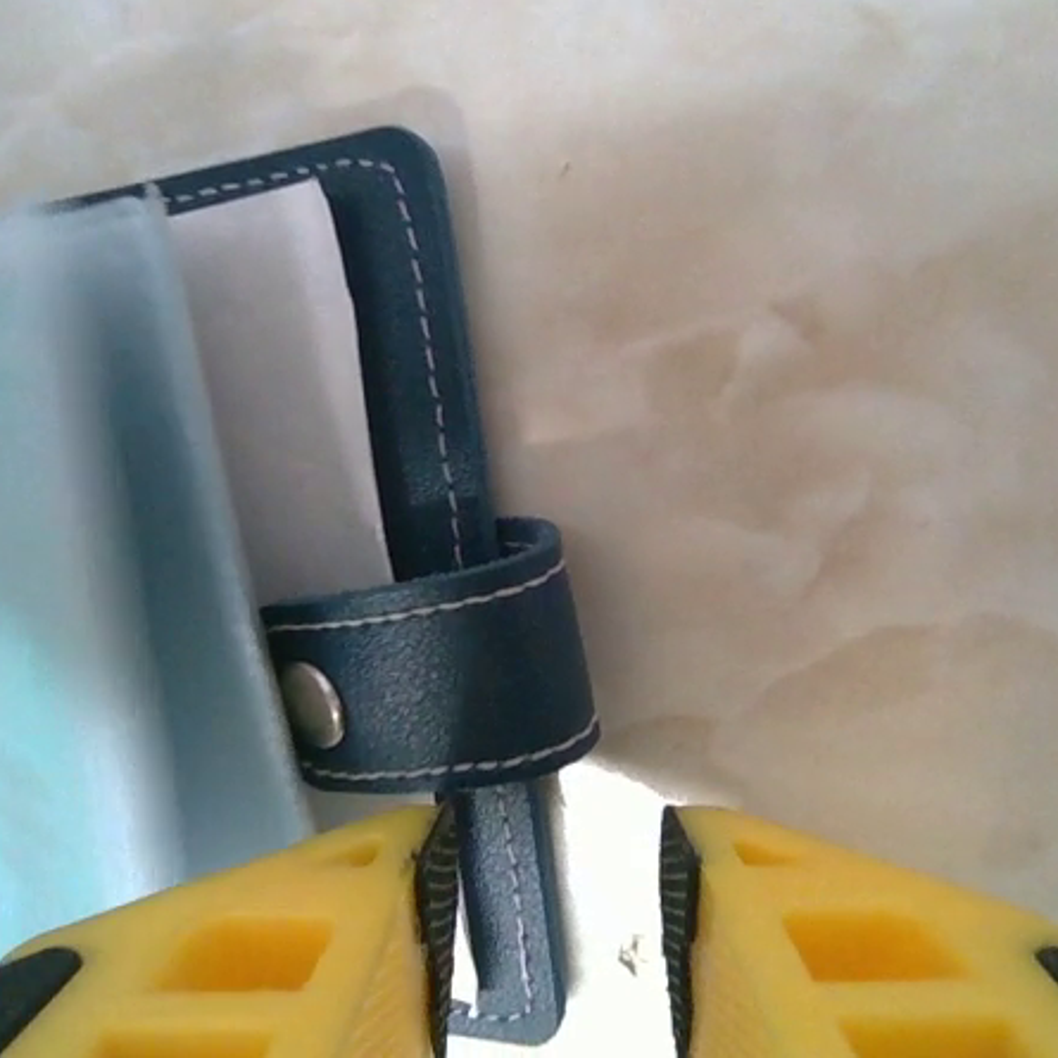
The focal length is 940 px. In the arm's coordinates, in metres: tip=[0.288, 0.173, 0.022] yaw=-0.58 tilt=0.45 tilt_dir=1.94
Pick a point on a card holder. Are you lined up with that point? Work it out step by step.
Card holder: at (445, 678)
Going straight down, the gripper lands at: (602, 788)
Offset right in the picture ≈ -0.010 m
Offset up in the picture ≈ 0.019 m
Picture right, in the arm's axes = (cos(yaw), sin(yaw)) = (cos(-0.58), sin(-0.58)) = (0.836, -0.548)
Picture up, in the arm's axes = (-sin(yaw), cos(yaw)) = (0.548, 0.836)
Move = offset right · picture right + offset up · picture up = -0.010 · (0.836, -0.548) + 0.019 · (0.548, 0.836) = (0.002, 0.021) m
Target = tip + move = (0.288, 0.173) + (0.002, 0.021) = (0.290, 0.194) m
Length of the move = √(0.002² + 0.021²) = 0.021 m
Lined up (within 0.02 m)? 0.021 ≥ 0.02, so no
